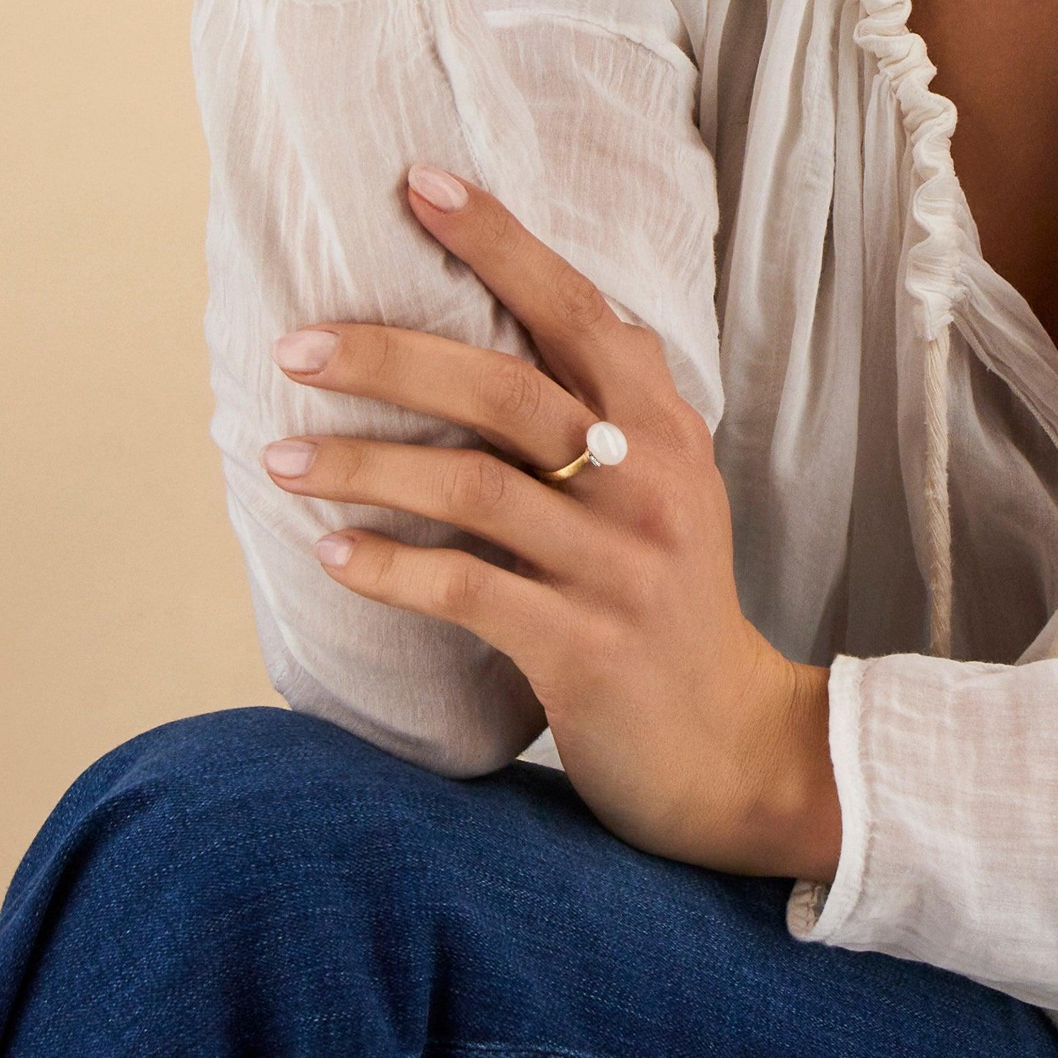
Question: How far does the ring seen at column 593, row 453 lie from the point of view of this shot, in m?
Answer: Approx. 0.383m

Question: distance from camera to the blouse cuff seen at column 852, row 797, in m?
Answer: Approx. 0.396m

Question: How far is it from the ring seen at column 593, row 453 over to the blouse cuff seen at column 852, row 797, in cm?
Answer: Approx. 10.3cm

